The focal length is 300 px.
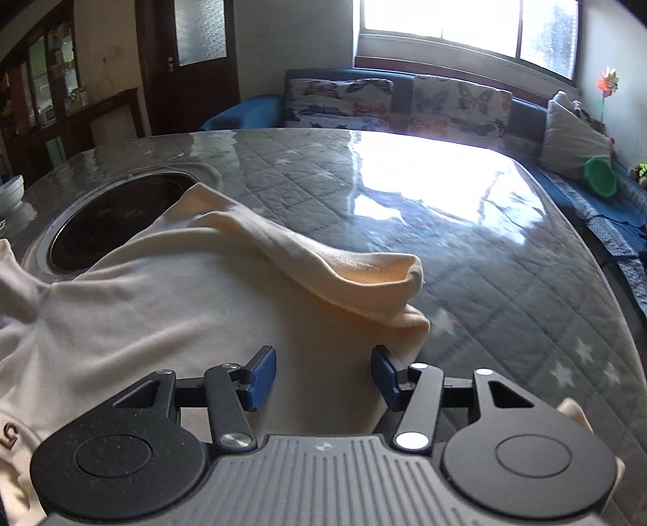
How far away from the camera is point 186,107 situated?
203.7 cm

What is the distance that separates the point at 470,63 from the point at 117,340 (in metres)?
2.778

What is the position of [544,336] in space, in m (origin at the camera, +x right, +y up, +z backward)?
(0.153, -0.039, -0.163)

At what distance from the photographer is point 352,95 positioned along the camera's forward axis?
1.478m

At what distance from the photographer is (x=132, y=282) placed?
16.7 centimetres

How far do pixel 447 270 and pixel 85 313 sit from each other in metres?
0.253

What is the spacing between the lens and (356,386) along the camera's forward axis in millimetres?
133

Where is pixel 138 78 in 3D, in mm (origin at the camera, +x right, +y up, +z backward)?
(-1509, 1649, -1689)

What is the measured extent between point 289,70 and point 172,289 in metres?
1.942

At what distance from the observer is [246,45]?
5.016ft

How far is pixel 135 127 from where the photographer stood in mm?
1961

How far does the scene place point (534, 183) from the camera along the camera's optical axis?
0.358 m

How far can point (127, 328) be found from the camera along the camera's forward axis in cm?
14.5

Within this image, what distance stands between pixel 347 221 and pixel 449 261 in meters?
0.094

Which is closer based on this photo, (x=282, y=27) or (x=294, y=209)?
(x=294, y=209)

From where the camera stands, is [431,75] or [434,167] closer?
[434,167]

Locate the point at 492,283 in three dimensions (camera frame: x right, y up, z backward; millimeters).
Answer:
(128, -3, -202)

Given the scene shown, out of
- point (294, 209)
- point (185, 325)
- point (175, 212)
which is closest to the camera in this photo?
point (185, 325)

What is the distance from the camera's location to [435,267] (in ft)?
0.707

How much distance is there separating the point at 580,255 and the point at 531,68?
2.811m

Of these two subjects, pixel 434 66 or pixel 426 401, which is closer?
pixel 426 401

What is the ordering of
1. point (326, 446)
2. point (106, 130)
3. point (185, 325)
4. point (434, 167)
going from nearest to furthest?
1. point (326, 446)
2. point (185, 325)
3. point (434, 167)
4. point (106, 130)

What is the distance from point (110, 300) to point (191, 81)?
256.7 cm
